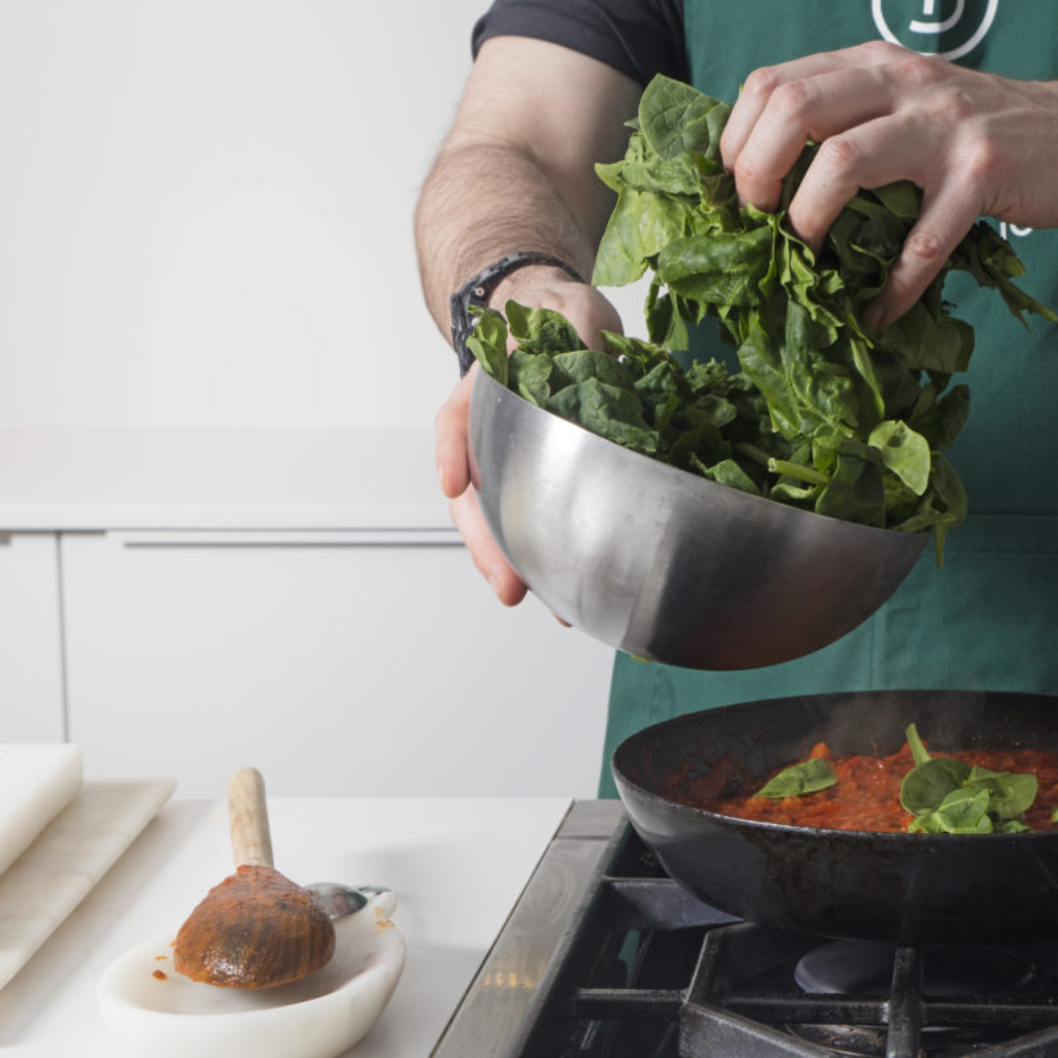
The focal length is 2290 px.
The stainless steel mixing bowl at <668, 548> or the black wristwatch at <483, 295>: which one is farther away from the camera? the black wristwatch
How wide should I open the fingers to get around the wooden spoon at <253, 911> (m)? approx. 0.06 metres
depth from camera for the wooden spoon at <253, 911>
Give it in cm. approx. 99 centimetres
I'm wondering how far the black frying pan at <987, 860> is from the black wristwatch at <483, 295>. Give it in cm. approx. 54 centimetres
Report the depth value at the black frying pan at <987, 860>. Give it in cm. approx. 96 centimetres
